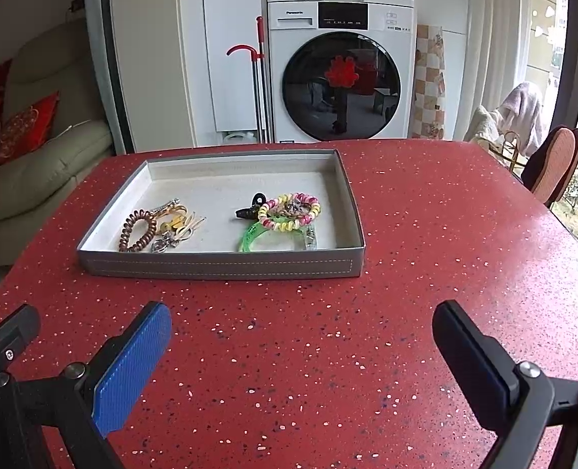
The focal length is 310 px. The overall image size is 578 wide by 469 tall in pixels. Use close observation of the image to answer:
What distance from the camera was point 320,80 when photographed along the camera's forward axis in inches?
44.96

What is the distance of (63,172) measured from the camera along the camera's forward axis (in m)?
0.762

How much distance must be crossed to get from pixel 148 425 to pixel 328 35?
1266 millimetres

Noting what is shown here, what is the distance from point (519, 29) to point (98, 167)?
50.34 inches

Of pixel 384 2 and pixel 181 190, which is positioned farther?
pixel 384 2

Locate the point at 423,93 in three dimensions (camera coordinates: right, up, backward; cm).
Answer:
(60.0, 62.6, -119.1)

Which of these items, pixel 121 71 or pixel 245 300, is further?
pixel 121 71

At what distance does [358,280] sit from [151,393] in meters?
0.202

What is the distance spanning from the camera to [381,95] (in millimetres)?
1169

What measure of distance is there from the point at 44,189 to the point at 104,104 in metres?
0.420

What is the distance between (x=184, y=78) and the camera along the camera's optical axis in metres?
0.896

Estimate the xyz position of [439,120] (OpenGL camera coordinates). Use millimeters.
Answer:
(698, 524, -1254)

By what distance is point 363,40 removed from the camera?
102.4 centimetres

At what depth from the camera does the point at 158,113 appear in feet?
3.194

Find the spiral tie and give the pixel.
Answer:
(138, 230)

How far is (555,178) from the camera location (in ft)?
1.949

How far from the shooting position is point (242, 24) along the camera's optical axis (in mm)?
1030

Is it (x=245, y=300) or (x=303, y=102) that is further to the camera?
(x=303, y=102)
